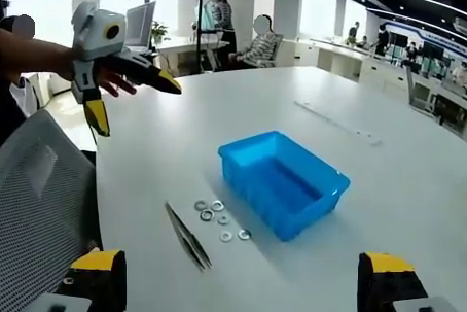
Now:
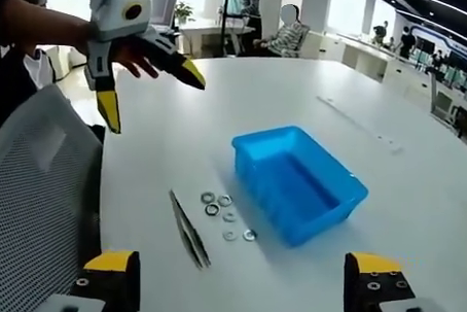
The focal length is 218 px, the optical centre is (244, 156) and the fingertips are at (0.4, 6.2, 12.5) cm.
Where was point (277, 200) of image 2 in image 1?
[266, 200]
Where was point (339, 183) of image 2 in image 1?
[324, 179]
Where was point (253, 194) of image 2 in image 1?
[243, 197]
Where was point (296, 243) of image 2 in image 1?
[288, 238]
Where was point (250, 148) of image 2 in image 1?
[236, 155]
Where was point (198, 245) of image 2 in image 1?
[198, 249]
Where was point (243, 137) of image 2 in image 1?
[228, 146]
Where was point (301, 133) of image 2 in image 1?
[283, 137]
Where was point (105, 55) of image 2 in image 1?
[89, 71]
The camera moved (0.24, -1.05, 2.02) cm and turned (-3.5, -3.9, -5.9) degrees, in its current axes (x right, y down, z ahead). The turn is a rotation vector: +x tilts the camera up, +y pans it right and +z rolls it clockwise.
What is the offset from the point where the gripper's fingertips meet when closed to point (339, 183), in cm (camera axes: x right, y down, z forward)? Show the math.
In image 1: (324, 179)
Lens distortion: small
With the camera's turn undone = (324, 179) rotated by (3.5, 3.9, 5.9) degrees = (339, 175)
Shift in y = 175 - 183 = -8 px, too small to triangulate
Depth ≈ 28.6 cm
Right of the camera ≈ 13.5 cm
Down from the camera ≈ 3.8 cm
From the fingertips = (right, down, depth) - fingertips = (13.5, 3.8, 28.6) - (0.4, 6.2, 12.5) = (13.1, -2.4, 16.1) cm
Between the fingers? no
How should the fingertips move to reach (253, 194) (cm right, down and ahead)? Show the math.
In image 1: (243, 197)
Lens distortion: small
With the camera's turn undone = (243, 197) rotated by (3.5, 3.9, 5.9) degrees = (254, 184)
Shift in y = 184 - 194 = -10 px
Pixels from centre = 184 - 156 = 28 px
Depth = (focal length * move down - pixels from centre * move ahead) / shift = (218 * (-1.05) - 28 * 2.02) / (-10) = (-228.9 - 56.56) / (-10) = -285.46 / (-10) = 28.5 cm
Right of the camera = (x - centre x) * depth / focal length = (253 - 244) * 28.5 / 218 = 1.2 cm
Down from the camera = (y - centre y) * depth / focal length = (194 - 156) * 28.5 / 218 = 5.0 cm
From the fingertips = (right, down, depth) - fingertips = (1.2, 5.0, 28.5) - (0.4, 6.2, 12.5) = (0.8, -1.2, 16.0) cm
Between the fingers? no
